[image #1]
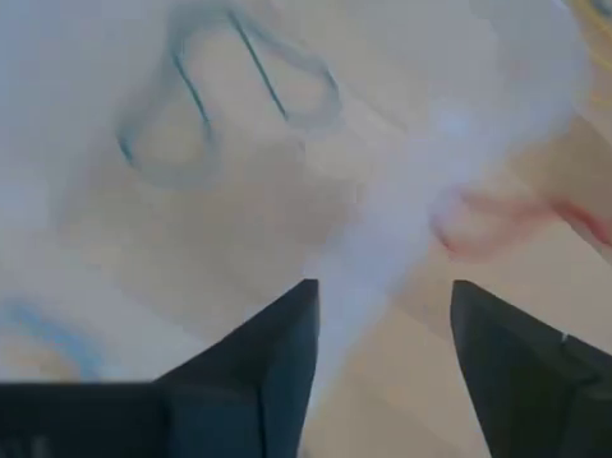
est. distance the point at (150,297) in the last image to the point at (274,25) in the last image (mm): 140
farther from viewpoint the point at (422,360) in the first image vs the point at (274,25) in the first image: point at (422,360) in the first image
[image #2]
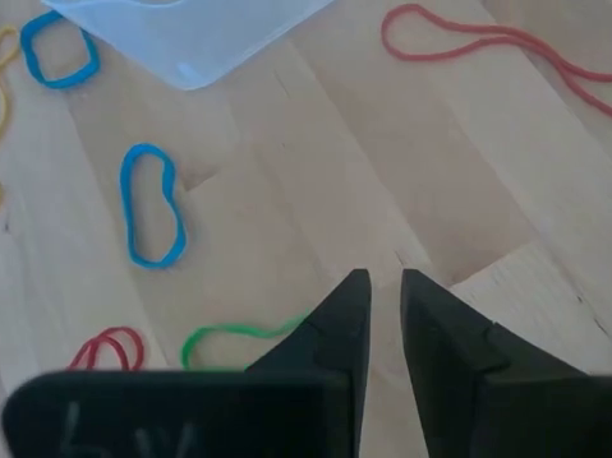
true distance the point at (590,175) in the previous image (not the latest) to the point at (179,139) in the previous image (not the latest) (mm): 216
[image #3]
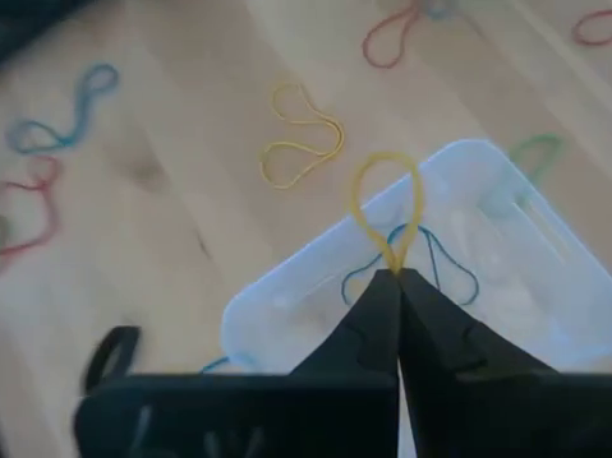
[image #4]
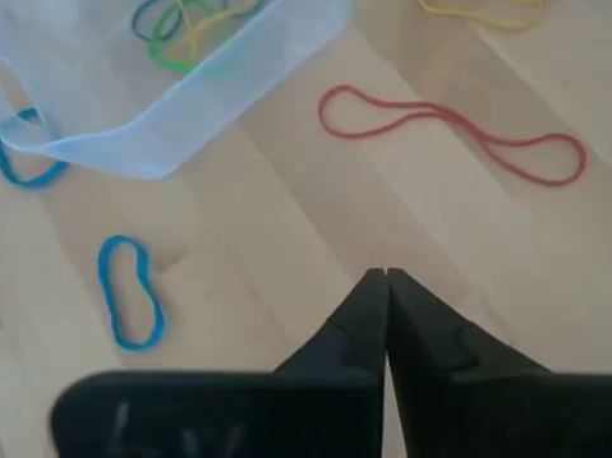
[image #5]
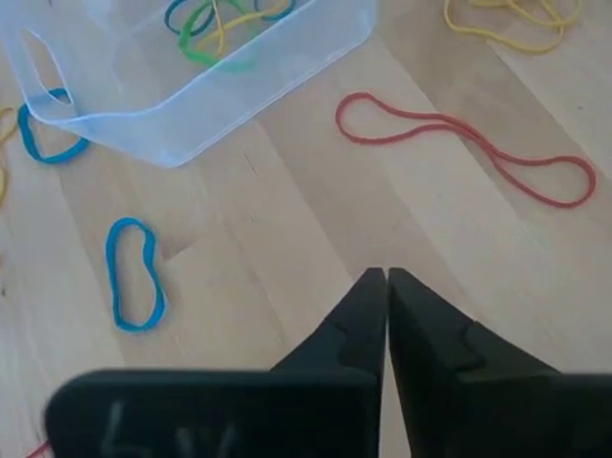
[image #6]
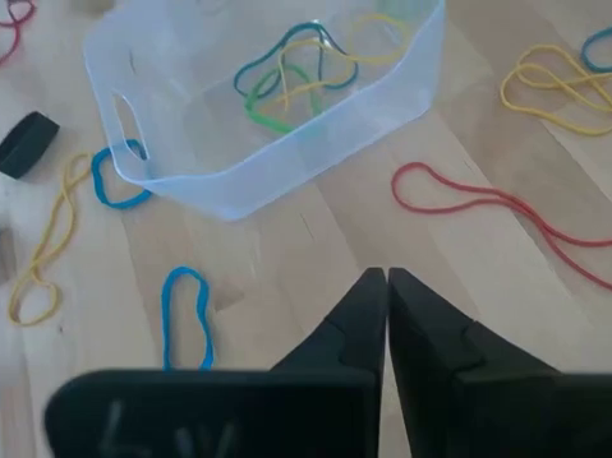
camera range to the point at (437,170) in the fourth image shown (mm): 220
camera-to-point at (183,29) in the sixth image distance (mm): 298
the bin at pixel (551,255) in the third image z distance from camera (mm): 276
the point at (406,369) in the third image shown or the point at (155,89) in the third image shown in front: point at (406,369) in the third image shown
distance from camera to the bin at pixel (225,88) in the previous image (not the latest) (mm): 232
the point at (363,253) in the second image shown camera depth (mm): 197
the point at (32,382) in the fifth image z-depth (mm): 268
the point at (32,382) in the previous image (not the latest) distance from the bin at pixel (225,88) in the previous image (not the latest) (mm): 213
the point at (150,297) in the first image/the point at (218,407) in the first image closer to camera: point at (218,407) in the first image
